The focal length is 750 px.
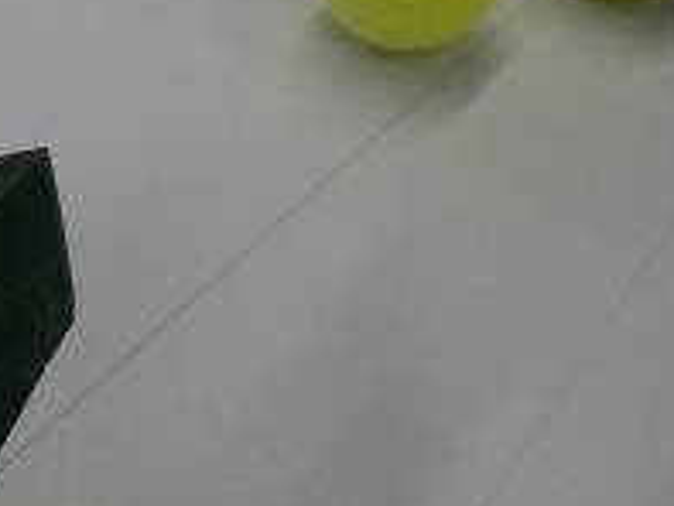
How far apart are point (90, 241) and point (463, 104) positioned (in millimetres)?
131

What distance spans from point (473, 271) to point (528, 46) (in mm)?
110

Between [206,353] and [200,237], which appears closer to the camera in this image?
[206,353]

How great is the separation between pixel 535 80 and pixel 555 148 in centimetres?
3.4

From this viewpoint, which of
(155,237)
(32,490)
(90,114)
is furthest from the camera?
(90,114)

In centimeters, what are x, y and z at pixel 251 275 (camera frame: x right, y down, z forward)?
(-2.4, 0.6, 20.7)

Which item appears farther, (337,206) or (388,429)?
(337,206)

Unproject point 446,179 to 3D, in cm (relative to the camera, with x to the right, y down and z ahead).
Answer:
(3.5, -2.3, 23.4)

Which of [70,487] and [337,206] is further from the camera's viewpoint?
[337,206]

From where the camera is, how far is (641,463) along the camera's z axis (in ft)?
0.600

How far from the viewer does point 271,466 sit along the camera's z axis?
175 millimetres

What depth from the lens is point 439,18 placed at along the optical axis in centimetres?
23.6

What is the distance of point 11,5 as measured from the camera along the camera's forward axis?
0.267 meters

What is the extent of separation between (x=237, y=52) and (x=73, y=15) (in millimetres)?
62

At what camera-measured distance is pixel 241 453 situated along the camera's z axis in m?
0.177

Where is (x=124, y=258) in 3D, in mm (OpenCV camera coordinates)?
(-59, 1, 207)

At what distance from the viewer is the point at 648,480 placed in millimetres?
180

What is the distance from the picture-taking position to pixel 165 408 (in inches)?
7.15

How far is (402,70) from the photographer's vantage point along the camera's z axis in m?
0.264

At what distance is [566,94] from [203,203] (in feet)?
0.444

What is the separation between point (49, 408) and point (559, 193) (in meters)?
0.160

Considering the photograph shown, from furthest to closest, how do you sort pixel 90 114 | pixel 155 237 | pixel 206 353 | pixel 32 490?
pixel 90 114
pixel 155 237
pixel 206 353
pixel 32 490

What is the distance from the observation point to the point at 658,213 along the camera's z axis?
0.233m
